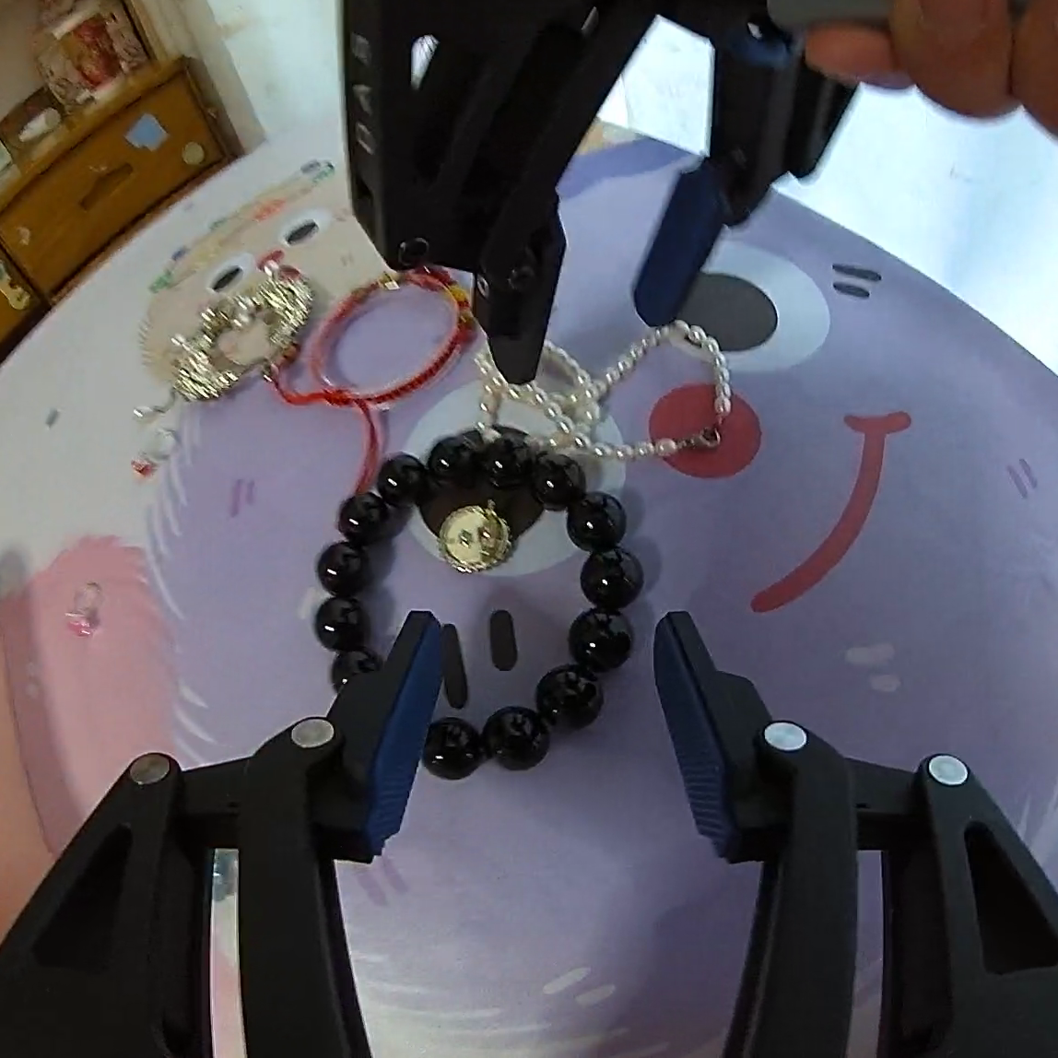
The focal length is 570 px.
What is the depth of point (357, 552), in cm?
14.9
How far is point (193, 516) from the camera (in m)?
0.17
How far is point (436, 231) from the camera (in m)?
0.10
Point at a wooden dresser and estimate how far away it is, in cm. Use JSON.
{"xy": [131, 153], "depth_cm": 51.0}
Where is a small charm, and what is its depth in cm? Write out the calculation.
Pixel: (475, 540)
Edges: (440, 545), (510, 531)
Size in the image = √((510 - 440)² + (545 - 531)²) = 71 px
Physical size ≈ 2.0 cm
Depth = focal length × physical size / size in the image = 570 × 2.0 / 71 = 16.1 cm
